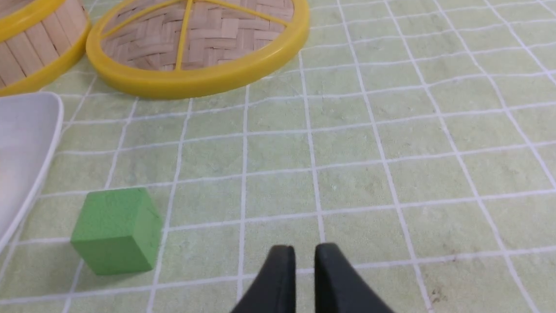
**distance camera the spot at column 61, row 310**
About 24.7 cm from the camera.

**If I'm looking through this camera, how far away is the spot at column 48, row 172?**
Around 33.2 cm.

**Depth to the spot at column 27, row 239, please.**
It's 28.7 cm away.

**Estimate depth: the spot at column 229, row 94.**
Maybe 38.0 cm.

**Are the camera and the spot at column 59, row 271 separated by more than 70 cm? True or false?**
false

**How far does the spot at column 295, row 71 lie from the point of view of this shot?**
39.2 cm, roughly.

**What's the spatial distance between the spot at column 295, row 71 and the spot at column 48, row 172?**
It comes to 21.4 cm.

**How far does the spot at column 191, row 79 lie from the point of view of this shot?**
About 37.5 cm.

